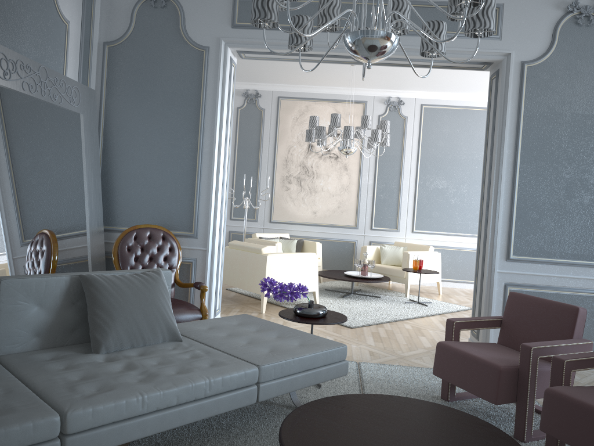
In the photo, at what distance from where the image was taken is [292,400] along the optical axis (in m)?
2.63

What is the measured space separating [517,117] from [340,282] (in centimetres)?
384

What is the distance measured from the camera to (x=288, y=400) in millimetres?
2722

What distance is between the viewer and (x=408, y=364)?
3533 mm

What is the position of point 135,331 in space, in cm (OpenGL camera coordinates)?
(-71, -52, -226)

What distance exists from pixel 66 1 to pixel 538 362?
3.61m

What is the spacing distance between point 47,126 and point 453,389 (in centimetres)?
288

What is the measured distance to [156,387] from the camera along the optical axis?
1.84 meters

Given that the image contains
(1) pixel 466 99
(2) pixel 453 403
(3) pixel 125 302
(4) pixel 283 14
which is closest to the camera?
(3) pixel 125 302

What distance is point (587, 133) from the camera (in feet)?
12.1

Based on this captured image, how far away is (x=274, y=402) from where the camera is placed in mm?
2687

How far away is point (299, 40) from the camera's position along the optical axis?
238 cm

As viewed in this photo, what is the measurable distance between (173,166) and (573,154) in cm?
293

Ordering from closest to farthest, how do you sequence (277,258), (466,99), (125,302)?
(125,302), (277,258), (466,99)

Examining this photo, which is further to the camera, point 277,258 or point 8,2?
point 277,258

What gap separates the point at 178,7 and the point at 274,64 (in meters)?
2.60

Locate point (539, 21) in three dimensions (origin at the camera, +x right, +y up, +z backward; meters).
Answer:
(1.74, 1.38, -3.69)

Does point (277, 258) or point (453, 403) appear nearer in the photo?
point (453, 403)

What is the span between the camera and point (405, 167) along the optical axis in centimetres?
736

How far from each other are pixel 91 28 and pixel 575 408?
381 centimetres

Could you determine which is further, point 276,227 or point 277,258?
point 276,227

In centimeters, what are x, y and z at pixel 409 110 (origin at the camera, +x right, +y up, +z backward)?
(160, 148, -735)

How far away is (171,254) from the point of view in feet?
12.3
